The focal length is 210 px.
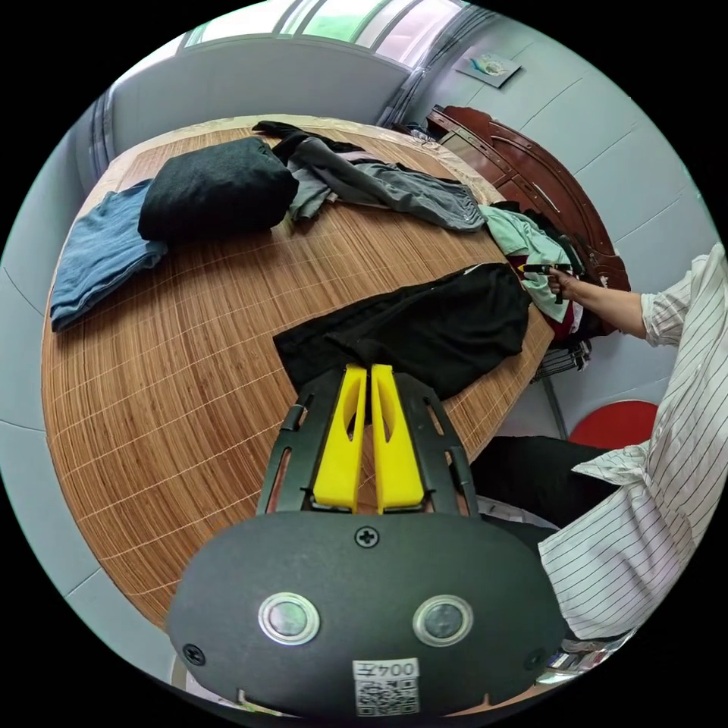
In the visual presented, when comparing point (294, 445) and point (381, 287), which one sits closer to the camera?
point (294, 445)

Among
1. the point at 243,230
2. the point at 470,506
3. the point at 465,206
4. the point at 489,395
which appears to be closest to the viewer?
the point at 470,506

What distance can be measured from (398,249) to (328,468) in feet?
1.378

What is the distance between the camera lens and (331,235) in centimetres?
32.6

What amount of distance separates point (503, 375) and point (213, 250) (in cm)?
57.0

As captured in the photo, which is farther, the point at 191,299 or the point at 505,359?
the point at 505,359

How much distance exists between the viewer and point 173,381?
0.608ft

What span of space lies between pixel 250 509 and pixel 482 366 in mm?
404

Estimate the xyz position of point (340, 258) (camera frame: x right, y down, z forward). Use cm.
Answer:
(-4.0, -18.0, 31.9)

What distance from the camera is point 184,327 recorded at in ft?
0.669

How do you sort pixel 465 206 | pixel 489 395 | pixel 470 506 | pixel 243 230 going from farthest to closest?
pixel 465 206
pixel 489 395
pixel 243 230
pixel 470 506

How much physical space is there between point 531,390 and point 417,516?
173.8 cm

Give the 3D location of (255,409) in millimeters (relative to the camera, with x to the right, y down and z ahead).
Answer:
(-121, 43, 217)

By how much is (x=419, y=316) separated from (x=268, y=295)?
229 mm

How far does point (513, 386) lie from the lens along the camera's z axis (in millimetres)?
401

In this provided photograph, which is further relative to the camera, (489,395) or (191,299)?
(489,395)

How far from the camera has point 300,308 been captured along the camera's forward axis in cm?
26.9

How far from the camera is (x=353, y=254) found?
33.2 centimetres

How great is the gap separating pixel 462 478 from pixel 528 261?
0.824 metres

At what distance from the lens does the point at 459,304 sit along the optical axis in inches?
15.13

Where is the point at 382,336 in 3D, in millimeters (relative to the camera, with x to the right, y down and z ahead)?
(24, -48, 296)

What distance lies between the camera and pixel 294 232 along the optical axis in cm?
29.9

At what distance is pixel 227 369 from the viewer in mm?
215
